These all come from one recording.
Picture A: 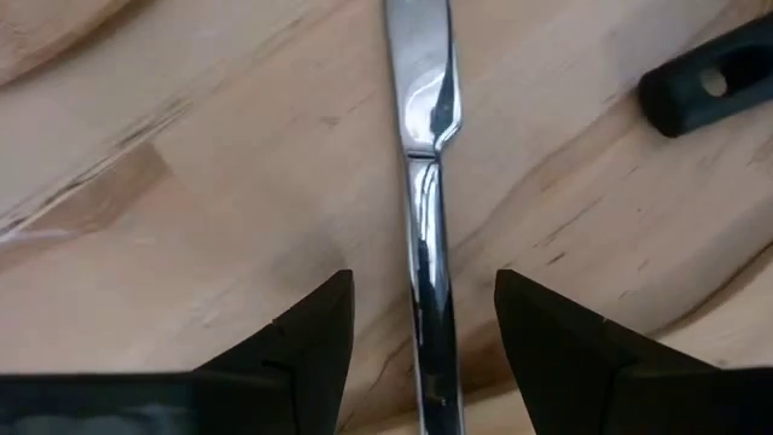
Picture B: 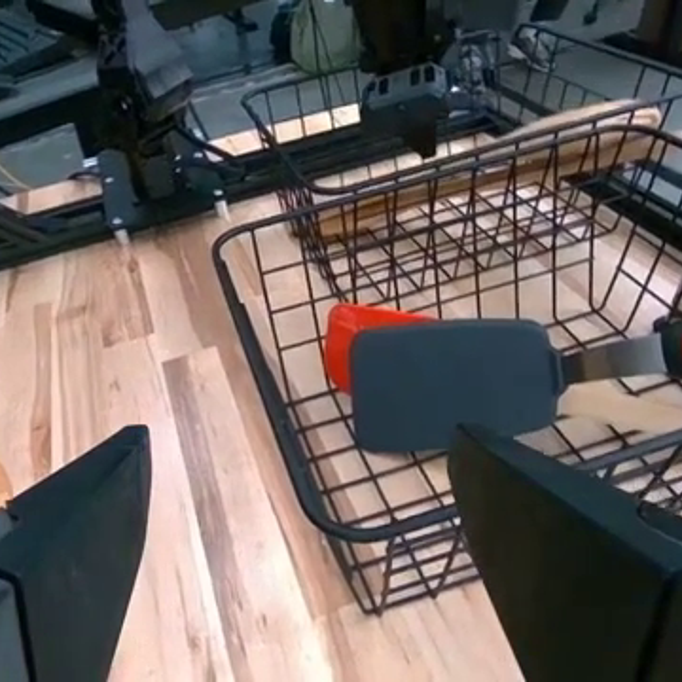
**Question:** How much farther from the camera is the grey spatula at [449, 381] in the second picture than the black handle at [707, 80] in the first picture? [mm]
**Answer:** 251 mm.

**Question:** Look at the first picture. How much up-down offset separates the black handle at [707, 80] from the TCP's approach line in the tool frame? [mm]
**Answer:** Up by 54 mm.

